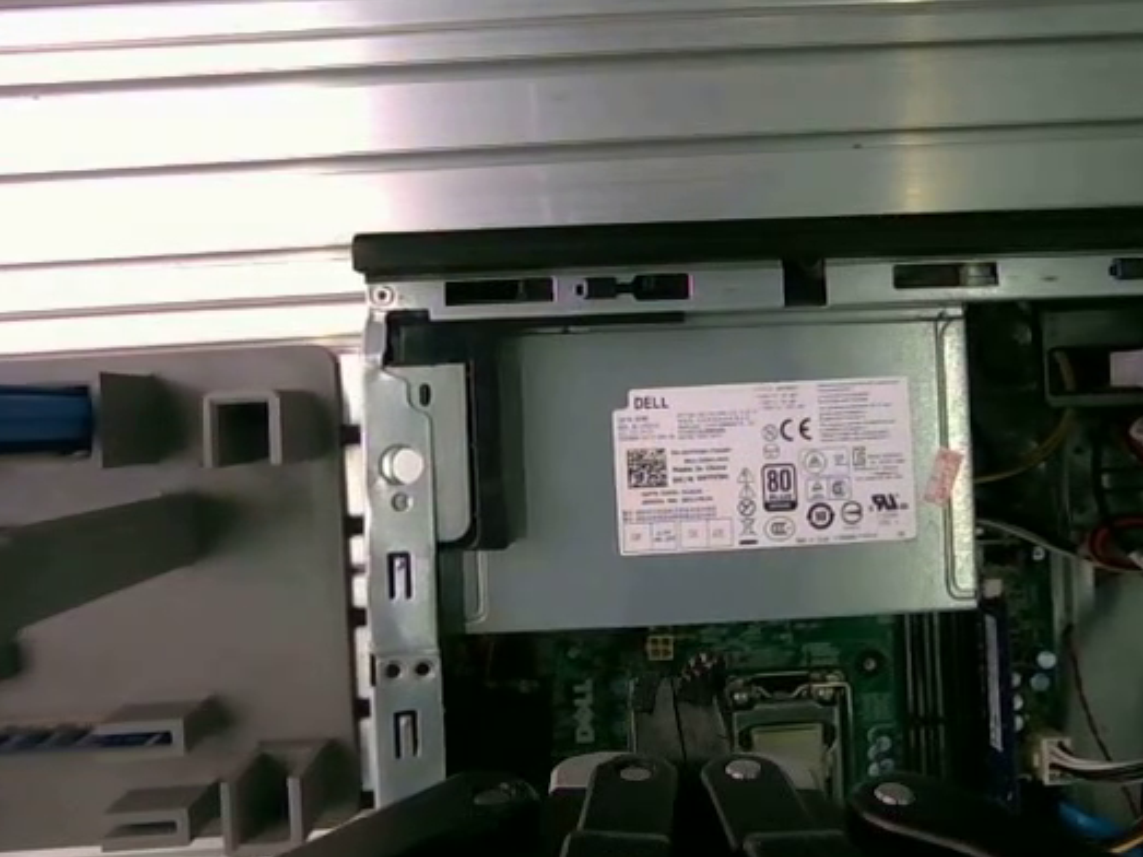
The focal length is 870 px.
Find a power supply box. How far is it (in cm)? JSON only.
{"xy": [709, 497], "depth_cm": 22.2}
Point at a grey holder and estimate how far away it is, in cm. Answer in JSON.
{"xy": [186, 582], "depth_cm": 36.7}
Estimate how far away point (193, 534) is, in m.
0.364
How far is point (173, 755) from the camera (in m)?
0.341
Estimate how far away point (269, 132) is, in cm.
37.9
